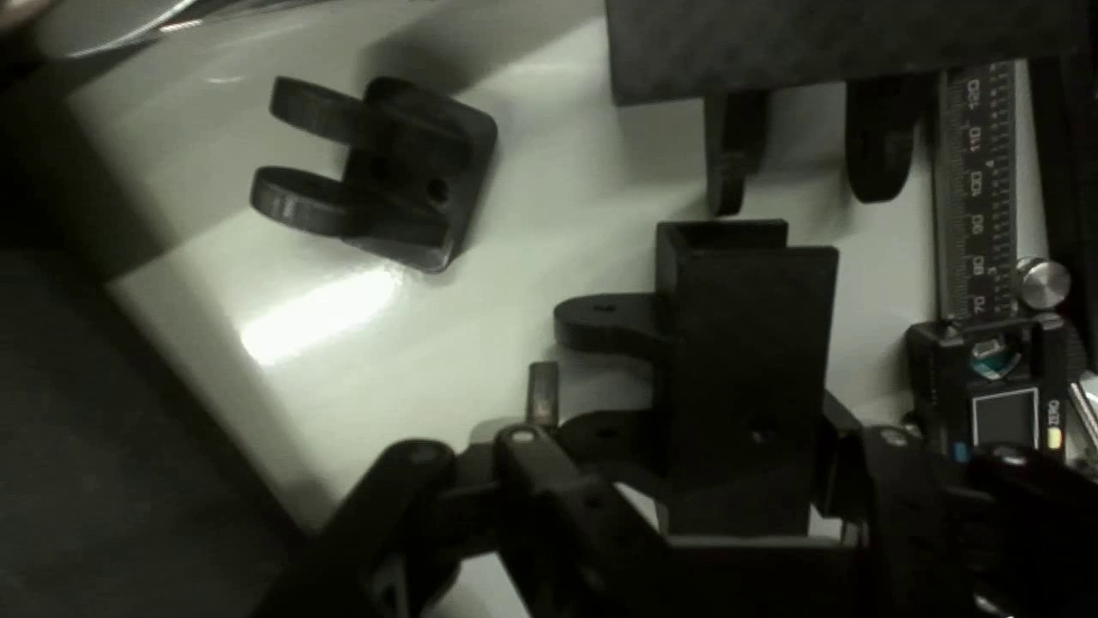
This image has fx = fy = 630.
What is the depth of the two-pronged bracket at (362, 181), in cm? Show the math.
True size ≈ 3.9 cm
Opposite edges: (343, 241), (397, 78)
Size in pixels = √((397 − 343)² + (241 − 78)²) = 172 px
Distance = focal length × true size ÷ size in pixels = 630 × 3.9 ÷ 172 = 14.3 cm
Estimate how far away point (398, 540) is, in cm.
9.4
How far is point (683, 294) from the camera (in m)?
0.126
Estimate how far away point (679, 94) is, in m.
0.111
